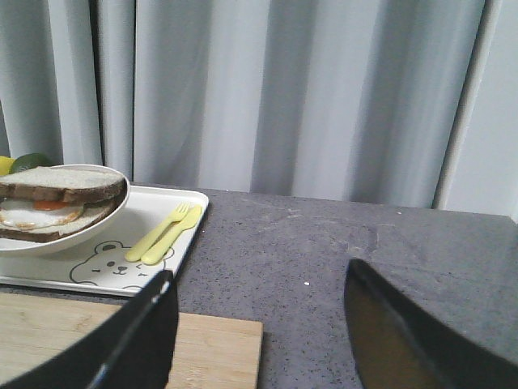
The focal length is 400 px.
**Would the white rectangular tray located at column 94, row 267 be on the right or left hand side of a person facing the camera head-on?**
Right.

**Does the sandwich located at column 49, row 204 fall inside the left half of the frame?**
Yes.

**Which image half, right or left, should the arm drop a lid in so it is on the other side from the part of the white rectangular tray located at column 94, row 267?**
Right.

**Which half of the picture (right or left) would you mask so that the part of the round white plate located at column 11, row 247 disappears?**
Left.

